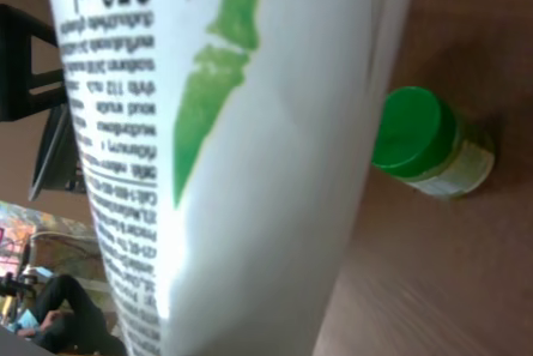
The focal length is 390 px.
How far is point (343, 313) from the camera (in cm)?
38.2
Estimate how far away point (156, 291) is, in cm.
6.2
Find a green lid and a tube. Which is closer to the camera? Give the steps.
Green lid: pixel (418, 125), depth ≈ 27.9 cm
Tube: pixel (230, 62), depth ≈ 5.1 cm
Depths: 5.1 < 27.9
Closer to the camera: tube
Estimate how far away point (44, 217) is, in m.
2.601
